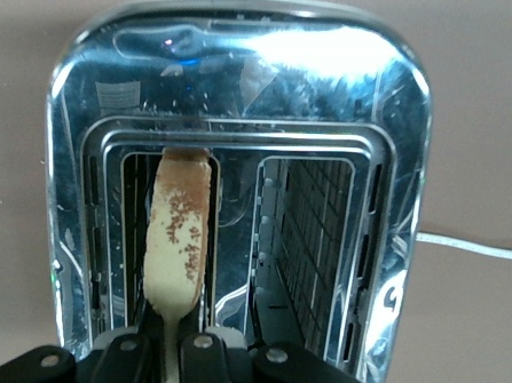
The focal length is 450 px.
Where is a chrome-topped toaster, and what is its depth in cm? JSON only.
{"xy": [302, 96], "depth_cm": 15.6}
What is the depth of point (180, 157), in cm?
16.0
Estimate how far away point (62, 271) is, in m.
0.184
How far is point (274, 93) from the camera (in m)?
0.155
